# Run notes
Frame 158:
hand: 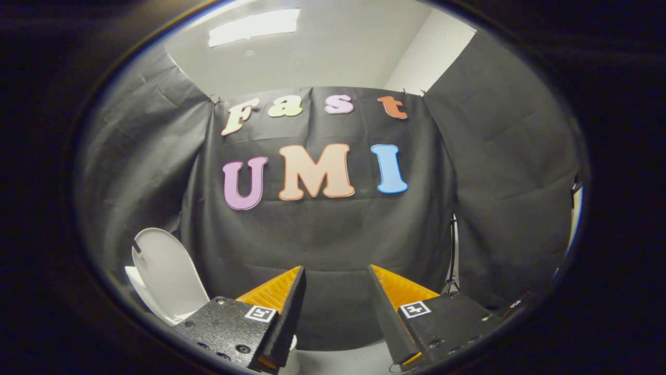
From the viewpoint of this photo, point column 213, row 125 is 39in away.
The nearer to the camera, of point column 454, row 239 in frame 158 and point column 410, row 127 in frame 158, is point column 454, row 239 in frame 158.
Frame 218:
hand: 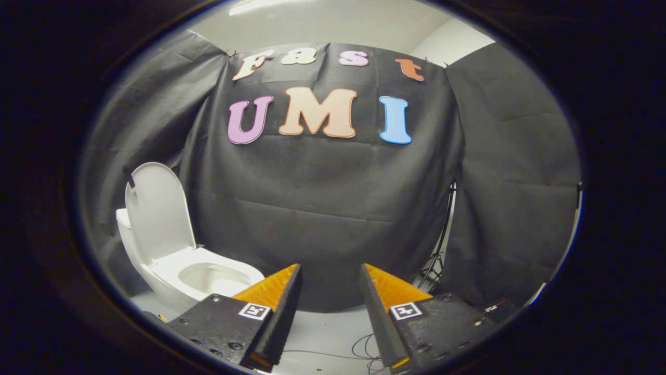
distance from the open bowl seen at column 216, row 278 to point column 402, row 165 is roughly 41in
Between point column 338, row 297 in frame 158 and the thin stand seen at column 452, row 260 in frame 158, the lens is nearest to point column 338, row 297 in frame 158.
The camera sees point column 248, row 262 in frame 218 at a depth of 30in.
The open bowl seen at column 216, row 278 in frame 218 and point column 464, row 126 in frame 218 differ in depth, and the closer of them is the open bowl seen at column 216, row 278 in frame 218.
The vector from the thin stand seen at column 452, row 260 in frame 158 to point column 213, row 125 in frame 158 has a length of 83in.
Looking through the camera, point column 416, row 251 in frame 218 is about 34in away.
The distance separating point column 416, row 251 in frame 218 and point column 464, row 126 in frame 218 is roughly 37in.
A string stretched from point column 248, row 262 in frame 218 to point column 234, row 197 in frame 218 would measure 17in.
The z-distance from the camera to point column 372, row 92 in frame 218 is 29in.
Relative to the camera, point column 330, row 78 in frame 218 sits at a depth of 28in.
